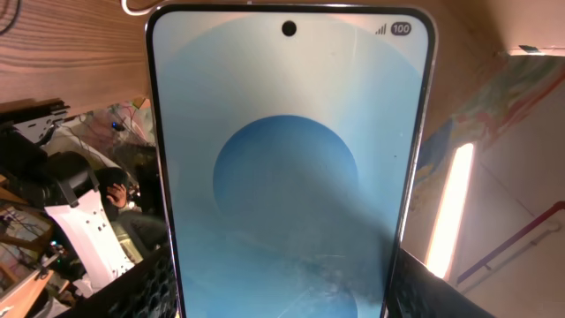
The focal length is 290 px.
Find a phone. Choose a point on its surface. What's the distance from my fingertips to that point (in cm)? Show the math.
Where the fingertips would meet: at (280, 261), depth ~ 9.5 cm
Phone: at (289, 83), depth ~ 7.3 cm
Ahead = object depth - fingertip depth = 7.3 - 9.5 = -2.2 cm
Right of the fingertips ~ 0.2 cm
Down from the fingertips ~ -5.3 cm
Total distance = sqrt(ahead**2 + right**2 + down**2) = sqrt((-2.2)**2 + 0.2**2 + (-5.3)**2) = 5.7 cm
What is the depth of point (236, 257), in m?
0.088
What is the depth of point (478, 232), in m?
2.004
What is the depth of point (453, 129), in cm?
228.4
